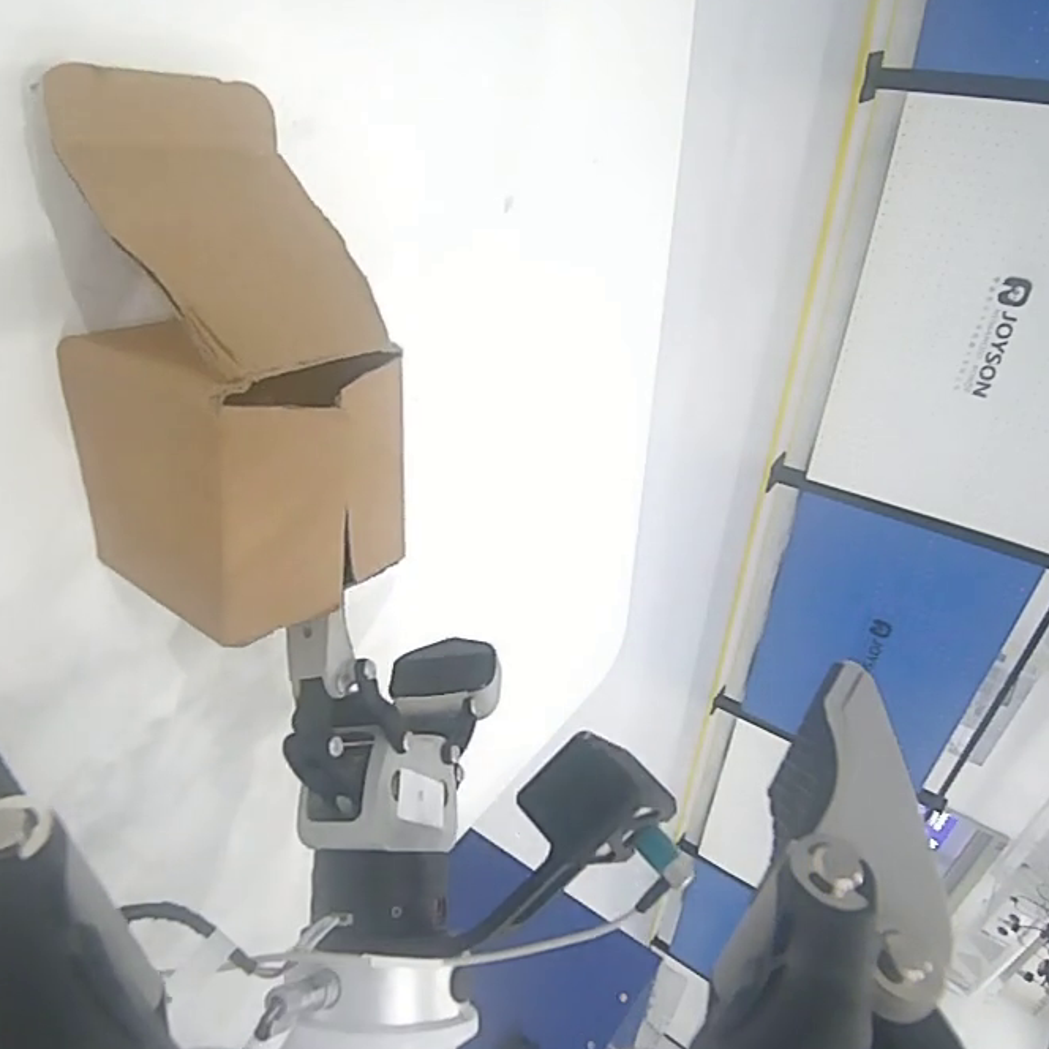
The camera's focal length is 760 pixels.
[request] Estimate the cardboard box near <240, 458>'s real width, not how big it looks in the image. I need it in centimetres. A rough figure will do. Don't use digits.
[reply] ten centimetres
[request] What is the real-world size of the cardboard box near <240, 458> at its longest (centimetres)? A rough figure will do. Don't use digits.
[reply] eighteen centimetres
